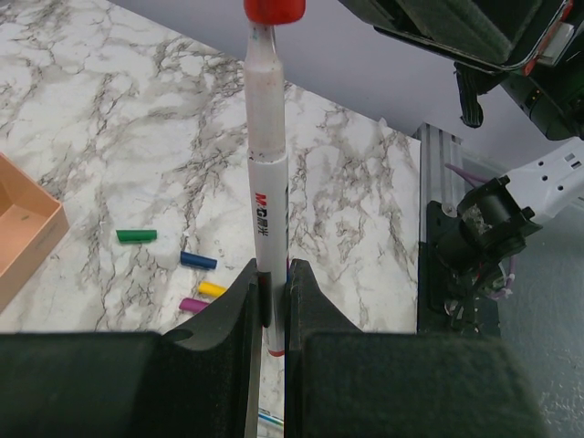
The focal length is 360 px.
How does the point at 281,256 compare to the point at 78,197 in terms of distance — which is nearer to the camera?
the point at 281,256

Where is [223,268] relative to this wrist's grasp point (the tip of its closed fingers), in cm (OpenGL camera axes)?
(-7.6, -3.3, -26.3)

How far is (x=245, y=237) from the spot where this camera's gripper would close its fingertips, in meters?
0.301

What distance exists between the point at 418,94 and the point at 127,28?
0.522 meters

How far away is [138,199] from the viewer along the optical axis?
42.5 centimetres

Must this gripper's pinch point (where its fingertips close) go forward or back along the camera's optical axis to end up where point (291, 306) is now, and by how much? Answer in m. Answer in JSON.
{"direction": "back", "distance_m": 0.055}

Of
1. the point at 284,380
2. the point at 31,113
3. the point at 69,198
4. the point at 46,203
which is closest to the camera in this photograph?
the point at 284,380

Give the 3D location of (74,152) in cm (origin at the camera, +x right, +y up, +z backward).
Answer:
(-26.9, 8.6, -43.1)

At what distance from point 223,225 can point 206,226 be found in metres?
0.020

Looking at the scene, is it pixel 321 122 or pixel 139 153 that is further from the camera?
pixel 321 122

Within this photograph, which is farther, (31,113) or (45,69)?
(45,69)

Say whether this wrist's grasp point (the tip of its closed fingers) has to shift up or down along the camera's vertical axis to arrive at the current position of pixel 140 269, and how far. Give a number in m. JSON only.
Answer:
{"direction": "down", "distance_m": 0.030}

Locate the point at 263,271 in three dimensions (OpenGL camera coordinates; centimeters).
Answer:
(-1.0, -1.5, -11.2)

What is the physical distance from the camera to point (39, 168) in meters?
0.405

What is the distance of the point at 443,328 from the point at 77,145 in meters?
0.520

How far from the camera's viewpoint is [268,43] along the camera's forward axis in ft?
0.227

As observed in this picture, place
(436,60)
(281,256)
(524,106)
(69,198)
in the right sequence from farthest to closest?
(436,60) → (69,198) → (524,106) → (281,256)

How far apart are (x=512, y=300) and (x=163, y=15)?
755 mm

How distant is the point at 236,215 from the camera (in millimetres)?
458

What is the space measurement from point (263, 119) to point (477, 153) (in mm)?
758

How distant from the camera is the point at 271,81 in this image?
0.240 ft

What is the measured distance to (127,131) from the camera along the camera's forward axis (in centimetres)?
47.4

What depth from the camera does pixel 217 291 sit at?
38.6 centimetres

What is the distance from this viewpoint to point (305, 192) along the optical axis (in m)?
0.519

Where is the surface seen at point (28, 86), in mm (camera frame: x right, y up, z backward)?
(-349, 180, -463)

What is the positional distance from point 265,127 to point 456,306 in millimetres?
477

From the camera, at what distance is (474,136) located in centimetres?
70.9
